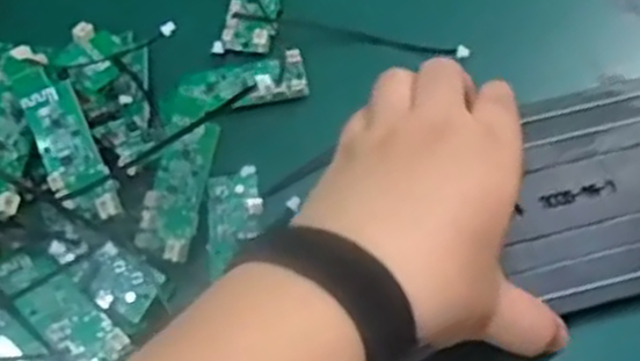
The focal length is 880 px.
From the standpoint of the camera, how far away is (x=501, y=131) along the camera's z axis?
34.4 centimetres

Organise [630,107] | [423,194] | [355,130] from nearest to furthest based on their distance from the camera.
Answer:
[423,194], [355,130], [630,107]

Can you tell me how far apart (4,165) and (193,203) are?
0.254 feet

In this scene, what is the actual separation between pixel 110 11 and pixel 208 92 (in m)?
0.075

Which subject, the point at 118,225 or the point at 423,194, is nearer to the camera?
the point at 423,194

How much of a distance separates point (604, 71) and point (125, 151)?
0.801ft

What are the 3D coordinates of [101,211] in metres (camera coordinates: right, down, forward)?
(-0.090, 0.013, 0.369)

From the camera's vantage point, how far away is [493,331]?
0.332 m

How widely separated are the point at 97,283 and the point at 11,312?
0.115 feet

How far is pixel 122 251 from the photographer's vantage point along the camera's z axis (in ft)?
1.210

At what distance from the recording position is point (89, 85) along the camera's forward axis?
0.402m

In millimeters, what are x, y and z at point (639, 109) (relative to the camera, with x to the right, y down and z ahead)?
(149, -33, 401)

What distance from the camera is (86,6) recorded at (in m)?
0.450

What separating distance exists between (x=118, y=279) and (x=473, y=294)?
0.154m

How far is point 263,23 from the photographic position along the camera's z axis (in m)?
0.435

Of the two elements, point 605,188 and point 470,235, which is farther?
point 605,188

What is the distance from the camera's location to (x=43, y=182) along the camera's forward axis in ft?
1.222

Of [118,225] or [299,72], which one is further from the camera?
[299,72]

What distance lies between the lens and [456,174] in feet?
1.035

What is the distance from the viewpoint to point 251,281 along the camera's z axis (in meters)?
0.277

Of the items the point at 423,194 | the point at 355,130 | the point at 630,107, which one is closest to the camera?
the point at 423,194

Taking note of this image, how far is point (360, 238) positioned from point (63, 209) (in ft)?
0.481

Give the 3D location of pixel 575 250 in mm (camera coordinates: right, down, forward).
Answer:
(110, 30, 374)
